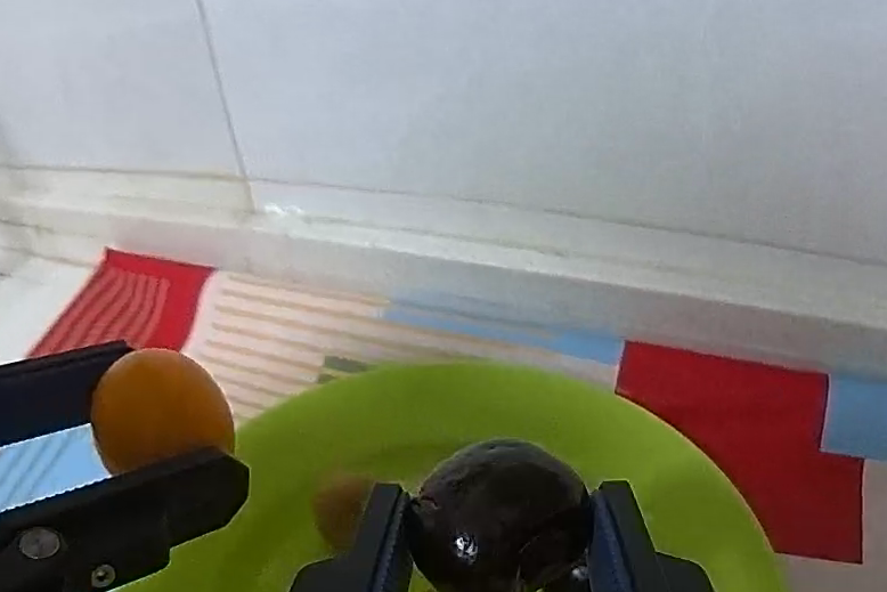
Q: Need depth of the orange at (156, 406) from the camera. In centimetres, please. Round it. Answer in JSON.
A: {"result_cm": 14}
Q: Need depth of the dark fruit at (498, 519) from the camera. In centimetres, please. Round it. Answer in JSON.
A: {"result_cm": 11}
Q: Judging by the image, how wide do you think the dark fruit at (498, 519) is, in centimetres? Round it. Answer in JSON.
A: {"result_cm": 3}
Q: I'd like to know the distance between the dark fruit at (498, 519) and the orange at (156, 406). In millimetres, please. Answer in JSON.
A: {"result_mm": 78}
